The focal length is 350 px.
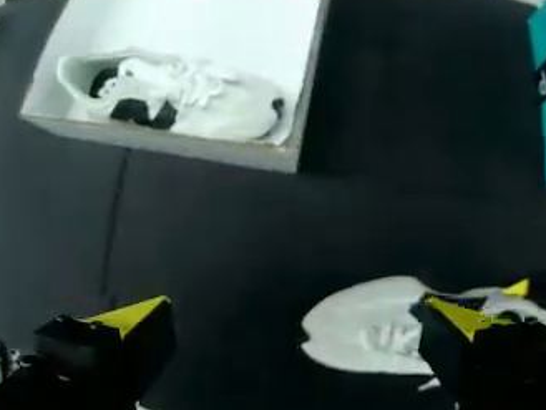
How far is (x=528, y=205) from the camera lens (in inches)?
14.92

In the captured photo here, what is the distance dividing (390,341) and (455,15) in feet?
1.50

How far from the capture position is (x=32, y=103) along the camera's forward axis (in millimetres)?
391

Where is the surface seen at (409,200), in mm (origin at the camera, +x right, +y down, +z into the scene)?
(164, -4, 402)

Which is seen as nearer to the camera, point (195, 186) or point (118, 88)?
point (118, 88)

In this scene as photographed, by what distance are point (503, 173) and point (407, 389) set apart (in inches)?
12.12

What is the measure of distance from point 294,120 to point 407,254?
211mm

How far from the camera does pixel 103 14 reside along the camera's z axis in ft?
1.57

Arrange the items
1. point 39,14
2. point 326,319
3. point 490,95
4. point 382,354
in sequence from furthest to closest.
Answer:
1. point 39,14
2. point 490,95
3. point 326,319
4. point 382,354

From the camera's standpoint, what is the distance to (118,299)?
43.7 cm

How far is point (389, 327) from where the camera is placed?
0.32 m

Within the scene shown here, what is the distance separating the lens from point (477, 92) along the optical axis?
1.319 ft

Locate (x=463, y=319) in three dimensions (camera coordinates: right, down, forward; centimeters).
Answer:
(5.7, 3.6, 9.1)

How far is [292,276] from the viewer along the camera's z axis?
16.19 inches

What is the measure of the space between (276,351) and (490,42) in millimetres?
525

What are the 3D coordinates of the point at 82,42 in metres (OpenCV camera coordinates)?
(-0.308, -0.246, 0.451)

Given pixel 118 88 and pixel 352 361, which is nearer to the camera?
pixel 352 361

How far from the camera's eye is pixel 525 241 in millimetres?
375

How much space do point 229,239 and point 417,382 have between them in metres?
0.30

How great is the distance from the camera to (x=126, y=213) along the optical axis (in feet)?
1.47

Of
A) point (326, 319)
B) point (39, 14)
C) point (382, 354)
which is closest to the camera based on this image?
point (382, 354)

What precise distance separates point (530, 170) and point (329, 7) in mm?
368
